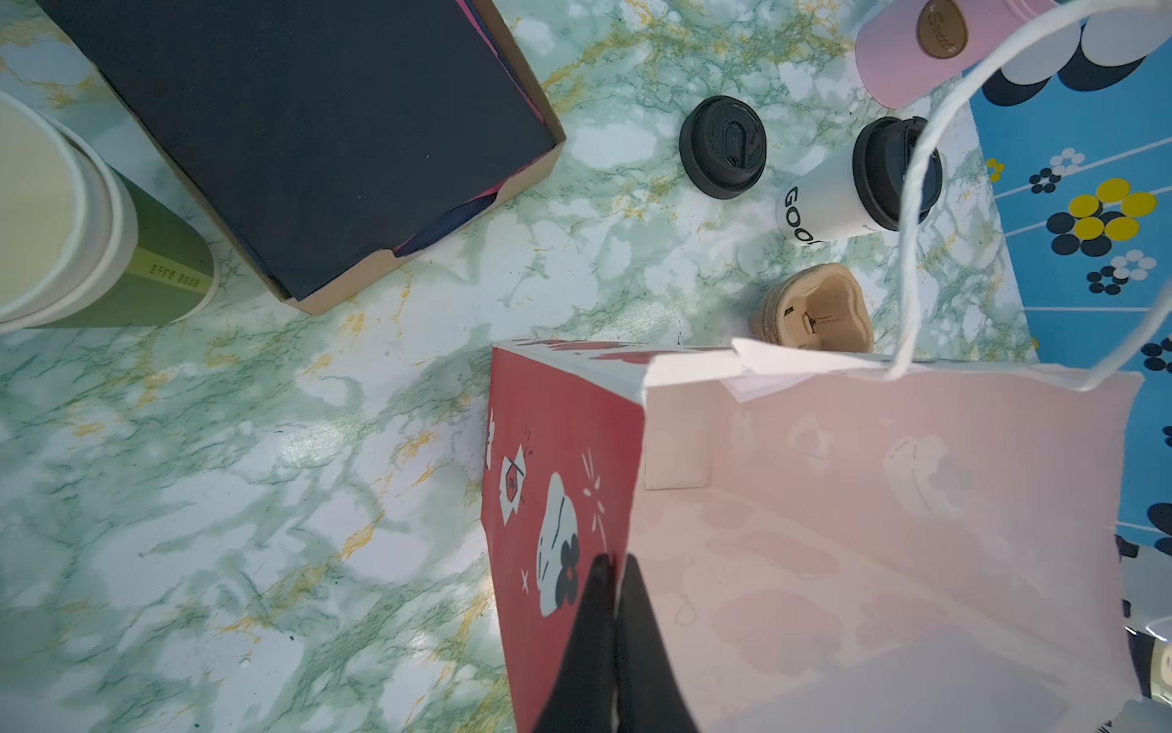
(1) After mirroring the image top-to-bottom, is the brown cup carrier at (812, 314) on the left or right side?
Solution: Right.
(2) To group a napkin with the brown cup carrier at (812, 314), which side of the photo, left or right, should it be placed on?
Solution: Right.
